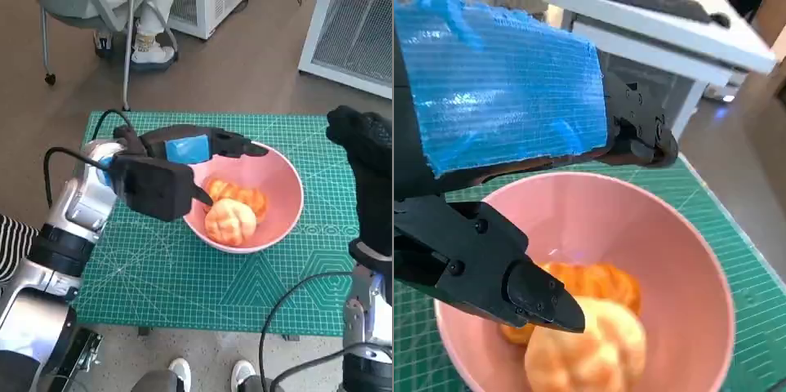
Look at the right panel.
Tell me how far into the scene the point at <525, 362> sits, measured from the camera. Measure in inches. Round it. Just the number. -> 7
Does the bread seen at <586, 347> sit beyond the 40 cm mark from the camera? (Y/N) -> N
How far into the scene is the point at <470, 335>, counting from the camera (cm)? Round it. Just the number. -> 18
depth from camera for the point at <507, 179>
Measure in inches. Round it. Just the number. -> 14
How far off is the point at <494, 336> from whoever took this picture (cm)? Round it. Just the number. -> 21
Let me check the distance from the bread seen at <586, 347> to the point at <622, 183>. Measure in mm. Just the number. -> 136
